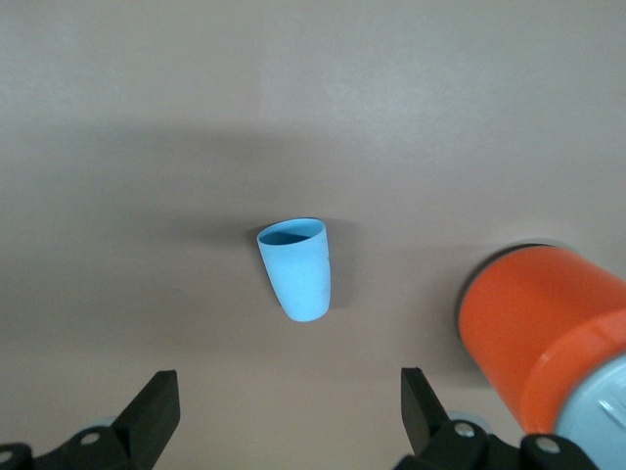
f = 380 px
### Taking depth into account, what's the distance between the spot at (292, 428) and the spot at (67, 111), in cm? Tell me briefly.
Roughly 50.5 cm.

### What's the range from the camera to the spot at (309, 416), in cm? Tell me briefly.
Roughly 54.4 cm.

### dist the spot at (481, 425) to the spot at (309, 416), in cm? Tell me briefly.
Estimated: 24.9 cm.

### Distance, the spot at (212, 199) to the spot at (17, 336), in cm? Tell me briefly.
34.5 cm or so.

